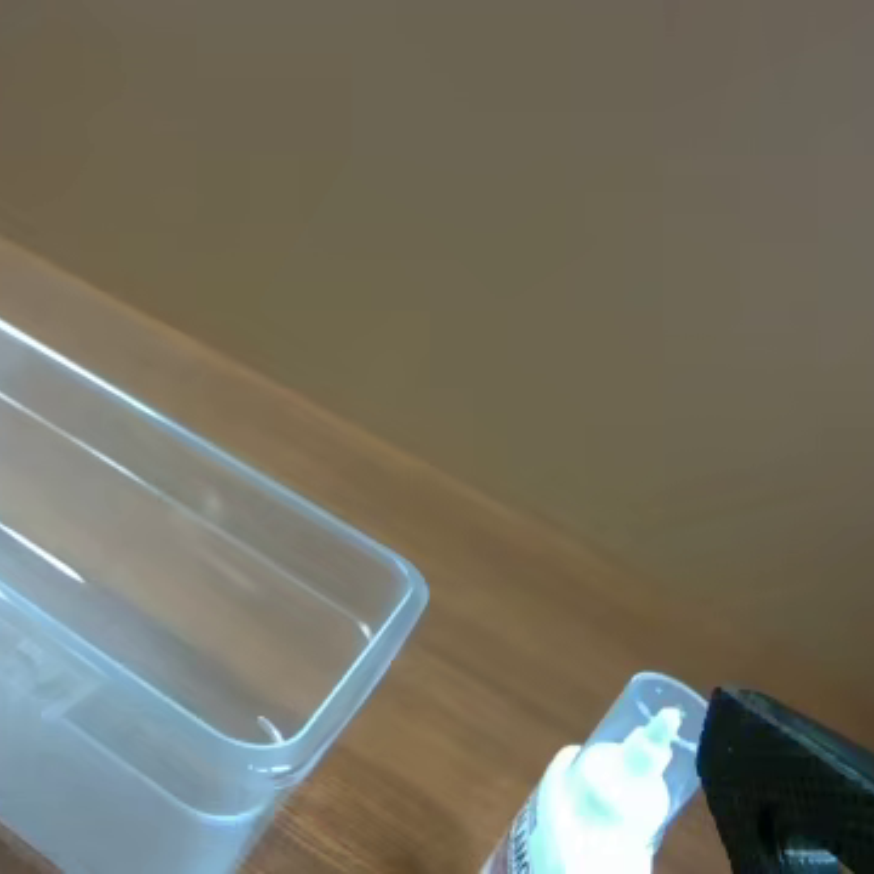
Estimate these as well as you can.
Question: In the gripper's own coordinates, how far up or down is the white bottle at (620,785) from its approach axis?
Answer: Down 110 millimetres

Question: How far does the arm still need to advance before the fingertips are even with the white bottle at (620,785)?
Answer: Roughly 88 millimetres

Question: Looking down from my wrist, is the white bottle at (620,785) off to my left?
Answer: No

